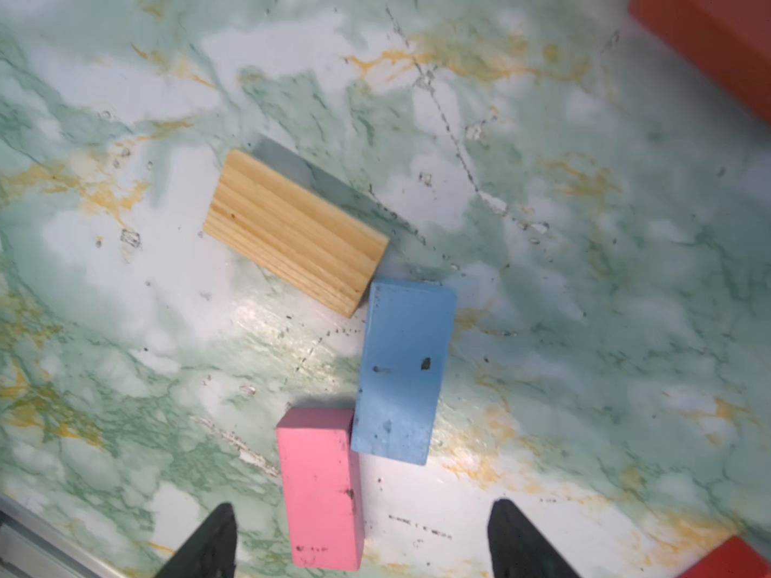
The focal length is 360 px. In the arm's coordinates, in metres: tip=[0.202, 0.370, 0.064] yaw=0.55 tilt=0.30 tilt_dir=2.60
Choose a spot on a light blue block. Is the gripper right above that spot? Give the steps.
Light blue block: pixel (403, 370)
Where the gripper would land: (370, 440)
Error right in the picture ≈ 0.011 m
Error up in the picture ≈ 0.026 m
Picture right, in the arm's axes = (cos(yaw), sin(yaw)) = (cos(0.55), sin(0.55)) = (0.853, 0.523)
Picture up, in the arm's axes = (-sin(yaw), cos(yaw)) = (-0.523, 0.853)
Move = error right * picture right + error up * picture up = 0.011 * (0.853, 0.523) + 0.026 * (-0.523, 0.853) = (-0.004, 0.028) m
Target = tip + move = (0.202, 0.370) + (-0.004, 0.028) = (0.198, 0.398) m
Distance to move = sqrt((-0.004)^2 + 0.028^2) = 0.028 m
Lined up (within 0.02 m)? 0.028 >= 0.02, so no
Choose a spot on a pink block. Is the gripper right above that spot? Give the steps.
Pink block: pixel (320, 487)
Where the gripper would land: (370, 440)
Error right in the picture ≈ -0.020 m
Error up in the picture ≈ -0.021 m
Picture right, in the arm's axes = (cos(yaw), sin(yaw)) = (cos(0.55), sin(0.55)) = (0.853, 0.523)
Picture up, in the arm's axes = (-sin(yaw), cos(yaw)) = (-0.523, 0.853)
Move = error right * picture right + error up * picture up = -0.020 * (0.853, 0.523) + (-0.021) * (-0.523, 0.853) = (-0.006, -0.028) m
Target = tip + move = (0.202, 0.370) + (-0.006, -0.028) = (0.196, 0.342) m
Distance to move = sqrt((-0.006)^2 + (-0.028)^2) = 0.029 m
Lined up (within 0.02 m)? 0.029 >= 0.02, so no
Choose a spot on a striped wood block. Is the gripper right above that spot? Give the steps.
Striped wood block: pixel (291, 229)
Where the gripper would land: (370, 440)
Error right in the picture ≈ -0.028 m
Error up in the picture ≈ 0.071 m
Picture right, in the arm's axes = (cos(yaw), sin(yaw)) = (cos(0.55), sin(0.55)) = (0.853, 0.523)
Picture up, in the arm's axes = (-sin(yaw), cos(yaw)) = (-0.523, 0.853)
Move = error right * picture right + error up * picture up = -0.028 * (0.853, 0.523) + 0.071 * (-0.523, 0.853) = (-0.061, 0.046) m
Target = tip + move = (0.202, 0.370) + (-0.061, 0.046) = (0.141, 0.416) m
Distance to move = sqrt((-0.061)^2 + 0.046^2) = 0.076 m
Lined up (within 0.02 m)? 0.076 >= 0.02, so no
